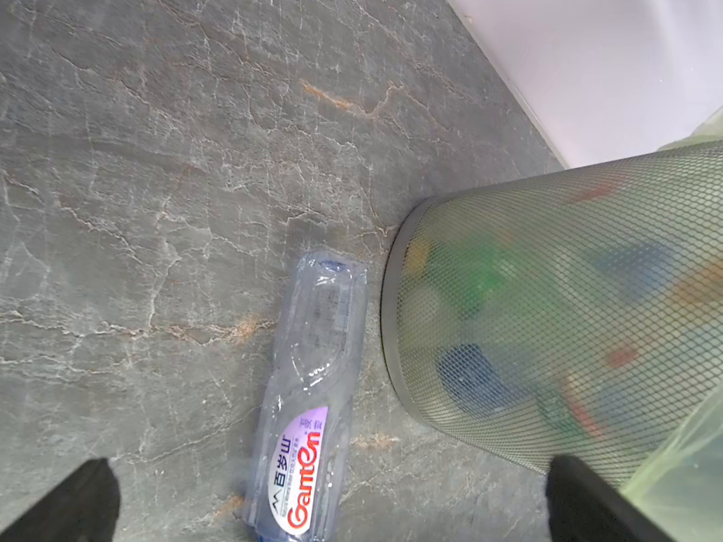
How far to go forward till I'm level with the purple label at (310, 428)? Answer in inches.
4.5 inches forward.
